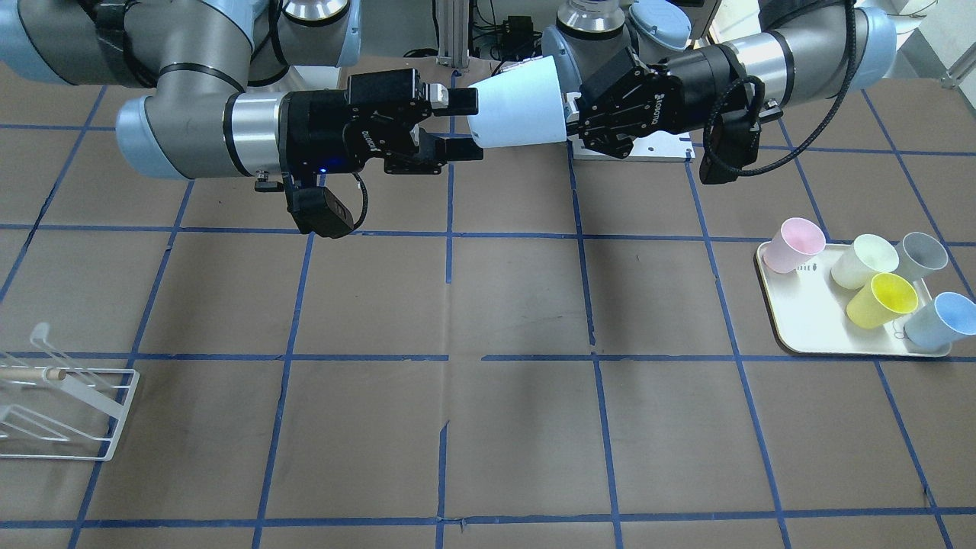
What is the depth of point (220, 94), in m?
0.478
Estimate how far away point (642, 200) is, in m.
1.034
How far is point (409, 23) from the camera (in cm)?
230.2
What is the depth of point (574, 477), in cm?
76.9
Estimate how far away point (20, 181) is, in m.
0.987
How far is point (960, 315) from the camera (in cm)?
87.1
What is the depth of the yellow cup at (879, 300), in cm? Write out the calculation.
Opposite edges: (870, 279), (888, 320)
True size ≈ 7.2 cm
Size in pixels = sqrt((888 - 870)^2 + (320 - 279)^2) = 45 px
Focal length ≈ 530 px
Distance = focal length * true size / size in pixels = 530 * 7.2 / 45 = 84.8 cm
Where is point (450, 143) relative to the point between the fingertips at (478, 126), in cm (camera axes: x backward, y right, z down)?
-4.5, -2.9, 0.4
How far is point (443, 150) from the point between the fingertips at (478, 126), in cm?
5.9
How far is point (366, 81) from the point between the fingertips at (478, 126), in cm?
11.1
